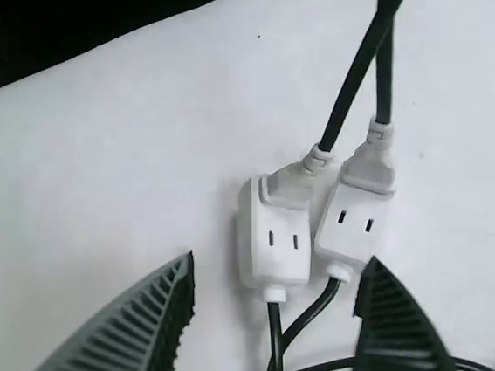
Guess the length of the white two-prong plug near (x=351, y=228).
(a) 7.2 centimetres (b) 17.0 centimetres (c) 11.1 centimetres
(a) 7.2 centimetres
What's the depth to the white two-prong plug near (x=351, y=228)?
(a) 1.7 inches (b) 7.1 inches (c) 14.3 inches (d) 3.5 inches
(b) 7.1 inches
